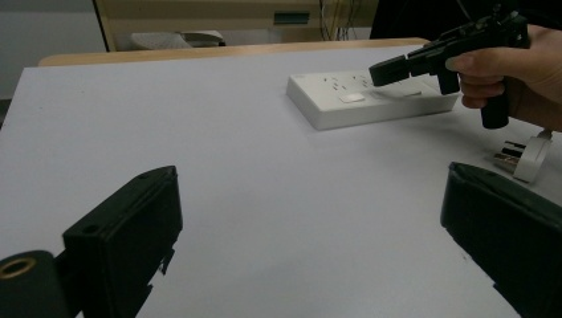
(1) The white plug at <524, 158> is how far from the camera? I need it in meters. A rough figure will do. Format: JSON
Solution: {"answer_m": 0.27}
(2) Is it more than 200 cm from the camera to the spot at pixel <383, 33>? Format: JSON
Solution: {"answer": false}
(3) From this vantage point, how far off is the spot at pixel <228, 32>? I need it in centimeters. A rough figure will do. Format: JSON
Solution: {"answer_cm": 152}
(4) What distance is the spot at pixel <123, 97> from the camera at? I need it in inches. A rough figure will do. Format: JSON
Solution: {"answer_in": 13}
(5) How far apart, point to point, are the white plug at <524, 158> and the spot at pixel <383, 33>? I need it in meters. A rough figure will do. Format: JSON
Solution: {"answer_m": 1.25}
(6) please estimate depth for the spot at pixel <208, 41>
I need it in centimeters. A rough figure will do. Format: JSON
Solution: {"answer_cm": 171}
